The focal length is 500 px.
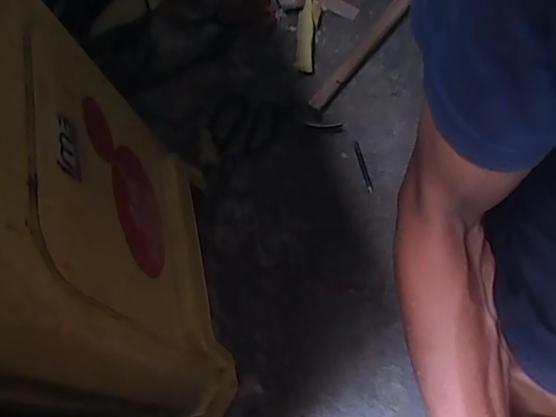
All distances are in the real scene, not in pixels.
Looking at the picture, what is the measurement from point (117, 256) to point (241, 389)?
331mm

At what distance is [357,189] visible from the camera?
2.379 feet

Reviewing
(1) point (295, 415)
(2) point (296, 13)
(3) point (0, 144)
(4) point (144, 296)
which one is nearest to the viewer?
(3) point (0, 144)

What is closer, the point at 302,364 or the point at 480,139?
the point at 480,139

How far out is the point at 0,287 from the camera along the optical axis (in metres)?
0.237

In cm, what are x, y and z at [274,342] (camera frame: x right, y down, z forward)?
(-0.5, 17.6, 66.2)

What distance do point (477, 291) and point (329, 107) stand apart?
18.01 inches

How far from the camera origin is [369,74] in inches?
30.63

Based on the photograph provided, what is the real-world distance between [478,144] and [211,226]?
0.478 meters

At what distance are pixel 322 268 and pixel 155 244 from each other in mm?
292

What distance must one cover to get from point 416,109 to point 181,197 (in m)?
0.393

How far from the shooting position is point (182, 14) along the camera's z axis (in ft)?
2.612

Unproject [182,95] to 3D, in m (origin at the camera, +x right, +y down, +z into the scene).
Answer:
(-0.144, -0.170, 0.756)

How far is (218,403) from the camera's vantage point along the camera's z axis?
1.986 ft

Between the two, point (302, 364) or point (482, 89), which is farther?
point (302, 364)

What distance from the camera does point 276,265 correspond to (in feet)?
2.293

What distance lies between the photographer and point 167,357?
447mm

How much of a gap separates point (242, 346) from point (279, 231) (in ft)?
0.544

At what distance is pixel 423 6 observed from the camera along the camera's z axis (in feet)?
1.010

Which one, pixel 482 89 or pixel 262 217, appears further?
pixel 262 217

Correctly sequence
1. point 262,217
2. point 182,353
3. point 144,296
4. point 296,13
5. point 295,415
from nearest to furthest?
point 144,296, point 182,353, point 295,415, point 262,217, point 296,13

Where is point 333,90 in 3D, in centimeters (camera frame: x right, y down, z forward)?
(8.5, -17.9, 76.2)

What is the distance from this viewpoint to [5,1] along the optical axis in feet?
0.996
